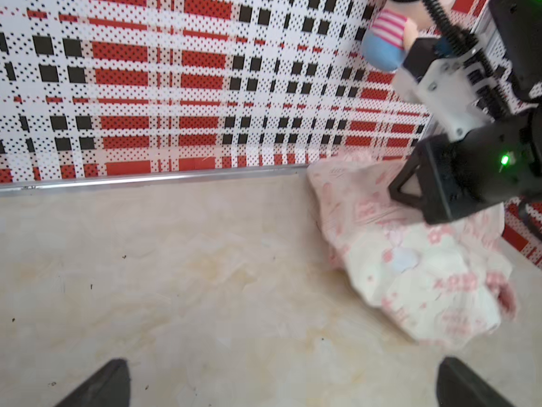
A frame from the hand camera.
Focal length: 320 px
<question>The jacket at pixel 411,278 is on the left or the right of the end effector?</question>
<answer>Right.</answer>
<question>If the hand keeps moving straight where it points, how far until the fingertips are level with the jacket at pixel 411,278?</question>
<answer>19.9 cm.</answer>
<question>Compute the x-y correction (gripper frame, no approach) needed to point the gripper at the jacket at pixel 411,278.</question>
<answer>13.9 cm right, 13.6 cm down.</answer>
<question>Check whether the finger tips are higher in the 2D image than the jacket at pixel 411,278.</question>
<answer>No.</answer>
